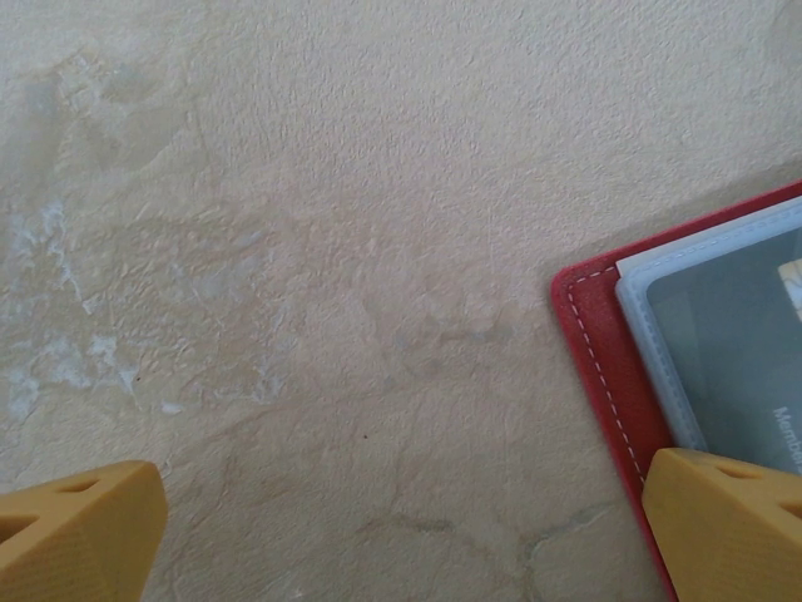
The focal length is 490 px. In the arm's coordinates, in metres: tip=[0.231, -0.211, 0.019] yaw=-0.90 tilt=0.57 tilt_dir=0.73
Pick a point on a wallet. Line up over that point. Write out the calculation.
Wallet: pixel (610, 369)
Where the gripper would land: (401, 468)
Offset right in the picture ≈ 0.042 m
Offset up in the picture ≈ 0.020 m
Picture right, in the arm's axes = (cos(yaw), sin(yaw)) = (cos(-0.90), sin(-0.90)) = (0.622, -0.783)
Picture up, in the arm's axes = (-sin(yaw), cos(yaw)) = (0.783, 0.622)
Move = offset right × picture right + offset up × picture up = 0.042 × (0.622, -0.783) + 0.020 × (0.783, 0.622) = (0.042, -0.020) m
Target = tip + move = (0.231, -0.211) + (0.042, -0.020) = (0.273, -0.231) m
Distance to move = √(0.042² + (-0.020)²) = 0.047 m
Lined up already (within 0.02 m)? 0.047 ≥ 0.02, so no
